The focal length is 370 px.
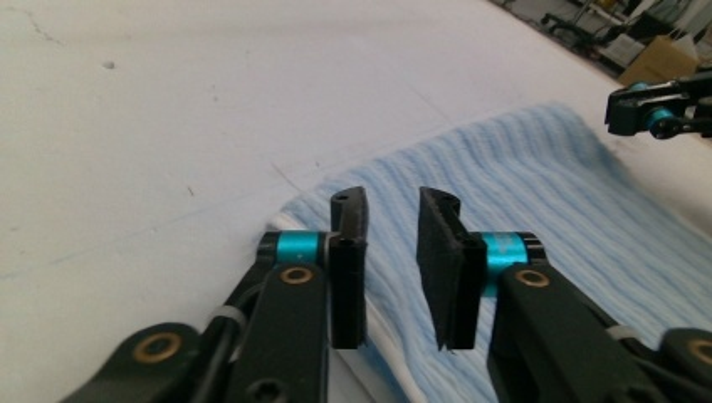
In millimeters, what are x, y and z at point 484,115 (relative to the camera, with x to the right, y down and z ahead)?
(105, -71, 298)

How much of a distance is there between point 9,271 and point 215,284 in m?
0.064

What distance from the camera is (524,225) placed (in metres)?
0.210

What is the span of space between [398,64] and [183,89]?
179 millimetres

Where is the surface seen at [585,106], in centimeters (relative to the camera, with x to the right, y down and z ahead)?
(24.3, -10.1, 38.4)

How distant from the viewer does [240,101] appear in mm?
213

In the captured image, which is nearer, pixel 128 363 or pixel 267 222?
pixel 128 363

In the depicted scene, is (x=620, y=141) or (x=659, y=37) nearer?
(x=620, y=141)

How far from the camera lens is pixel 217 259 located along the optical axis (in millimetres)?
143

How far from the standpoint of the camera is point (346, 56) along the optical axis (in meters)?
0.293

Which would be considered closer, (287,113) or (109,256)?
(109,256)

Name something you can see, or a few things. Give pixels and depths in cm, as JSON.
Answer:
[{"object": "towel", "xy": [538, 183], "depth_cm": 24.3}]

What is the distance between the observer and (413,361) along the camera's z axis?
121 mm

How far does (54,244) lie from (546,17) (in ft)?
12.608

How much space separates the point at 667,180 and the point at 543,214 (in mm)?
191

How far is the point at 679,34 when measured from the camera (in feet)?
9.027

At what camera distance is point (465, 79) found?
334mm

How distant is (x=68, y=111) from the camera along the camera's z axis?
0.556 ft
